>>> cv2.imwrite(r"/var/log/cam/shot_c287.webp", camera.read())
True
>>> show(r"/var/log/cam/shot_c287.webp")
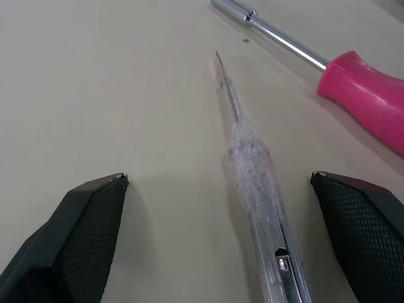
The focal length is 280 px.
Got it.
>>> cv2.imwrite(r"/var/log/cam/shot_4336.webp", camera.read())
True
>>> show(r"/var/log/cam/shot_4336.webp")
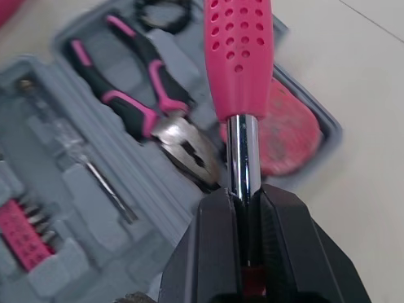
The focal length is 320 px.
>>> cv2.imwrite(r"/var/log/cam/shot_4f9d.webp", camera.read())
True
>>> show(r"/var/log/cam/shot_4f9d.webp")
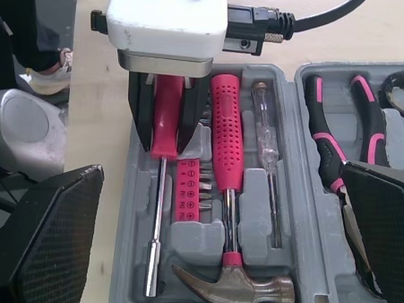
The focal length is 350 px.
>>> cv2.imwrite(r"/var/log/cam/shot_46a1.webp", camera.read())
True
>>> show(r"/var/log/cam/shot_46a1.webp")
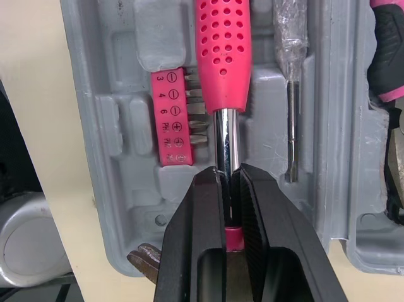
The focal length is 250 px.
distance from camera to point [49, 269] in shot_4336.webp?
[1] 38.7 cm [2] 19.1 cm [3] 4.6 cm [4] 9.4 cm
[2] 19.1 cm
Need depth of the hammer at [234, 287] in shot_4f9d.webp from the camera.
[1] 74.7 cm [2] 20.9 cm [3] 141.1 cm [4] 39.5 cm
[2] 20.9 cm
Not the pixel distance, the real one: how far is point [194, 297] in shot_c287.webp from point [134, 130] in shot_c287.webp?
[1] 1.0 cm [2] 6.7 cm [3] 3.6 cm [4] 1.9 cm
[2] 6.7 cm
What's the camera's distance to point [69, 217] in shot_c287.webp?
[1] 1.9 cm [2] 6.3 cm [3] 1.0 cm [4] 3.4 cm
[2] 6.3 cm
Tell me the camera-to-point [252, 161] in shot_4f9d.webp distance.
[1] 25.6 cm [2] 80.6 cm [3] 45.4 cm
[1] 25.6 cm
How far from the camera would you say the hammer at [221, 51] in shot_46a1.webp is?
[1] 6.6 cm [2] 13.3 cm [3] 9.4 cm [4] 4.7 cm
[3] 9.4 cm
